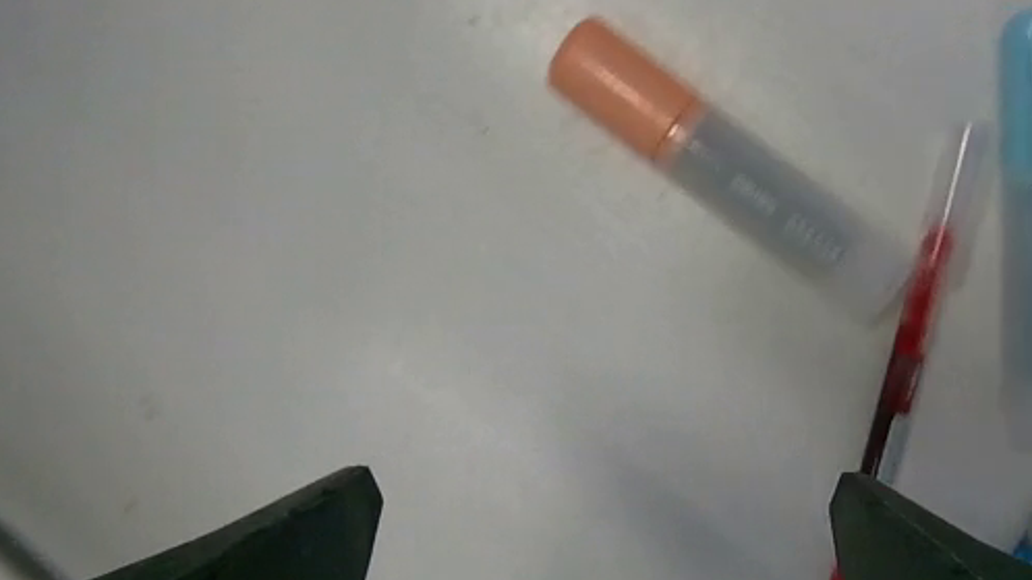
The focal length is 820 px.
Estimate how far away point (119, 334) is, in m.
0.287
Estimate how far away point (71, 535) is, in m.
0.306
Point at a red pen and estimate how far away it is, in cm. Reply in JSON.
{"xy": [960, 179], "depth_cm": 22.9}
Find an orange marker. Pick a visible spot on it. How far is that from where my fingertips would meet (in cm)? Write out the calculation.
Where the fingertips would meet: at (599, 490), depth ≈ 14.9 cm
Orange marker: at (734, 175), depth ≈ 24.0 cm
Ahead = object depth − fingertip depth = 24.0 − 14.9 = 9.1 cm
Right of the fingertips ≈ 3.6 cm
Down from the fingertips ≈ -8.1 cm
Total distance = √(ahead² + right² + down²) = √(9.1² + 3.6² + (-8.1)²) = 12.7 cm
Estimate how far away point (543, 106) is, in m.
0.247
